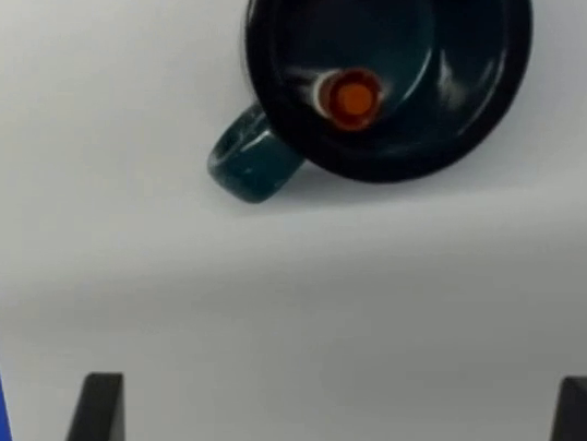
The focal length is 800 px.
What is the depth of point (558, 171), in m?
0.392
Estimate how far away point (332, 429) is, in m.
0.433
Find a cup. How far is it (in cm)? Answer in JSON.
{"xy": [390, 6], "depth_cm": 35.8}
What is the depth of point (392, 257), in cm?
40.4
